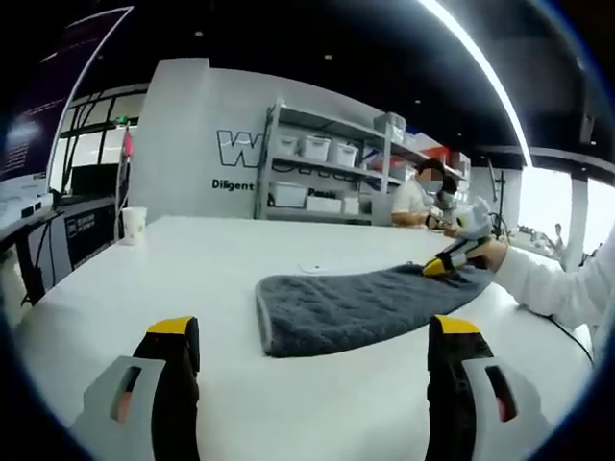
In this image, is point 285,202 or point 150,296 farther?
point 285,202

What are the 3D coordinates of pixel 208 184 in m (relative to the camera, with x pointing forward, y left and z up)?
(2.225, 1.266, 0.556)

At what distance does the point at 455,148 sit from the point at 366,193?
3.409 meters

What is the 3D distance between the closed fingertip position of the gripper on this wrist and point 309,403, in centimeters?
7.7

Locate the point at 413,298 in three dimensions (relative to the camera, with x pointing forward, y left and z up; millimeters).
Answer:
(278, -160, -106)

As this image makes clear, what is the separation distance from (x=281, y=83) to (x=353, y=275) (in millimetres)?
2968

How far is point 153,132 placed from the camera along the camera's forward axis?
1.668m

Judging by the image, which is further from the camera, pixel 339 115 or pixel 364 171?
pixel 339 115

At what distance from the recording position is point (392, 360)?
0.157m

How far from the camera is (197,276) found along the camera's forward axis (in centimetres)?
28.7

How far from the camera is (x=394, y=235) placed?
0.939 m

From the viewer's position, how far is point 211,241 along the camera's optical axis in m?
0.489

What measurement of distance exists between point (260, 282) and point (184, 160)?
2436 millimetres

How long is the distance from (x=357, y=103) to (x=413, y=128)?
1.553 meters

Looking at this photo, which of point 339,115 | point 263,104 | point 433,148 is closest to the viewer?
point 263,104

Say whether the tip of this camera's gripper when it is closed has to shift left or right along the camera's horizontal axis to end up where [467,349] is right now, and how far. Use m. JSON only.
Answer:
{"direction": "right", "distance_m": 0.075}

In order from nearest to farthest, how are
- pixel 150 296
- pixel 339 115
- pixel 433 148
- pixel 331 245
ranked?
pixel 150 296 < pixel 331 245 < pixel 339 115 < pixel 433 148

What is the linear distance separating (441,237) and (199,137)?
2.651m

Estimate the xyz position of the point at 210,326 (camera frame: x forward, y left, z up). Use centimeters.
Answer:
(18.0, 10.6, -10.1)

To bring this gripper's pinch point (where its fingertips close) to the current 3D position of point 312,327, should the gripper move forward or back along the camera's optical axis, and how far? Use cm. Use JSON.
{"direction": "forward", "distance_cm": 6.5}

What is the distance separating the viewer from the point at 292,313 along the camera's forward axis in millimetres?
212

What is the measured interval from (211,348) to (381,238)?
2.566ft

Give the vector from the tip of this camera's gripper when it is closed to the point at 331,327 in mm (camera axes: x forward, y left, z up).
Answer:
(72, -23, -52)

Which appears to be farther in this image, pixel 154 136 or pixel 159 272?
pixel 154 136

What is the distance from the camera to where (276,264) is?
395 mm

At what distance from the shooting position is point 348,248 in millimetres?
598

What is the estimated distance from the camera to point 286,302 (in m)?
0.238
